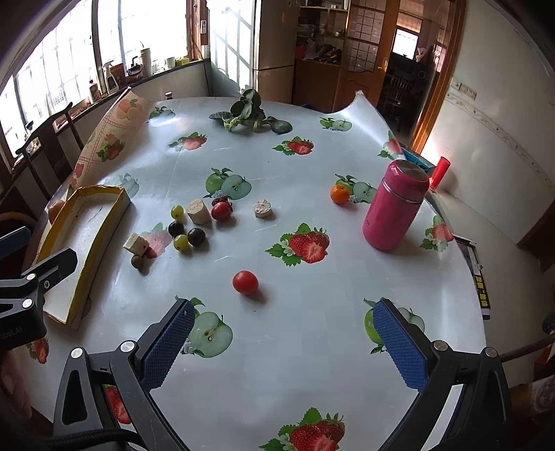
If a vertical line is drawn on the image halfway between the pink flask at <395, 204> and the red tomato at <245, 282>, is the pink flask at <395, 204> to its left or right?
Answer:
Right.
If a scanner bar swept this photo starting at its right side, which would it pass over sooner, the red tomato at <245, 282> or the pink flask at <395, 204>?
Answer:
The pink flask.
